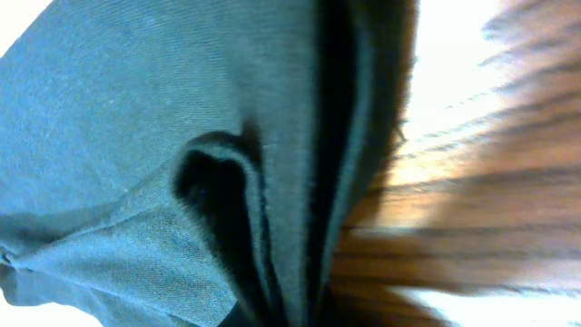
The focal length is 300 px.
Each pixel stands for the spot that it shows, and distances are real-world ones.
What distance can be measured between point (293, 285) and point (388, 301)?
0.026m

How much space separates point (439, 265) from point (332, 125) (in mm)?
38

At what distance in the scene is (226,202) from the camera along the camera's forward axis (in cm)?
9.0

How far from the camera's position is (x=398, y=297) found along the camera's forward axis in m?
0.074

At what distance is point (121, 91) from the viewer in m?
0.101

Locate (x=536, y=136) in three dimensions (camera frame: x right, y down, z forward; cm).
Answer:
(3.8, -0.4, 4.5)

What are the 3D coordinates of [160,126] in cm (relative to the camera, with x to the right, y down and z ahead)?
(-4.2, -1.2, 9.6)

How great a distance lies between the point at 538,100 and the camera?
0.043 meters

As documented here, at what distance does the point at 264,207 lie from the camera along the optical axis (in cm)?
8.1

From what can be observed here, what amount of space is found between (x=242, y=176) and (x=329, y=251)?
0.101 feet

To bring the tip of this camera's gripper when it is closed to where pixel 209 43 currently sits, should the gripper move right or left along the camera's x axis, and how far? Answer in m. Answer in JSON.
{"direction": "left", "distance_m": 0.020}

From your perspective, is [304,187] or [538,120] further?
[304,187]

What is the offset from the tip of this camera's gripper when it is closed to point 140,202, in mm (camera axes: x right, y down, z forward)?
(-59, -19, 22)

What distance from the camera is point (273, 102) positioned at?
0.068m

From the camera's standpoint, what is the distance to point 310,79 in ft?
0.200

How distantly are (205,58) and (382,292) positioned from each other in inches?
3.02

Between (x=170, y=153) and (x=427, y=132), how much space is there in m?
0.077

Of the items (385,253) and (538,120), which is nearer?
(538,120)

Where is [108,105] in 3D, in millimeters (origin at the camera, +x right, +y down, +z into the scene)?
(-66, -21, 108)

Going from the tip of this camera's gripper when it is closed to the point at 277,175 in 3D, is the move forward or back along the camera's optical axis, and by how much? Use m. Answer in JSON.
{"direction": "back", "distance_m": 0.021}

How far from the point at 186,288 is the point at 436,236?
0.102 metres

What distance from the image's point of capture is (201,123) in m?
0.085

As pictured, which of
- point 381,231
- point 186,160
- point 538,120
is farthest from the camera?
point 186,160

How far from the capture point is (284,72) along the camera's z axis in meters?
0.064

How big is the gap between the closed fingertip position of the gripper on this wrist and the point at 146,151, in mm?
64

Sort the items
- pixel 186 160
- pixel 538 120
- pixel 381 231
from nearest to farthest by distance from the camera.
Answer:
pixel 538 120 < pixel 381 231 < pixel 186 160

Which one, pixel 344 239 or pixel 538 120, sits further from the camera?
pixel 344 239
